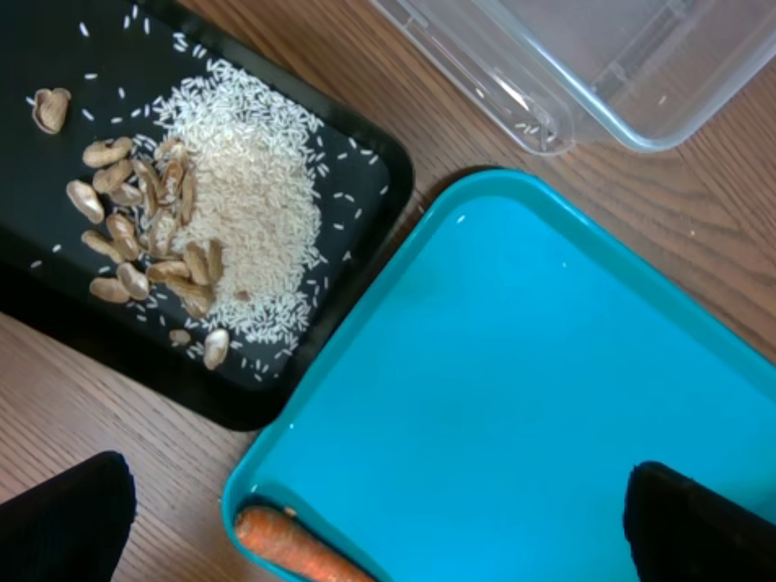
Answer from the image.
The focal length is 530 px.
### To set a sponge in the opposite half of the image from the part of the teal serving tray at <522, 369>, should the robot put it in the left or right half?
left

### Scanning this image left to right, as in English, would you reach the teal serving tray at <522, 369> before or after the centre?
after

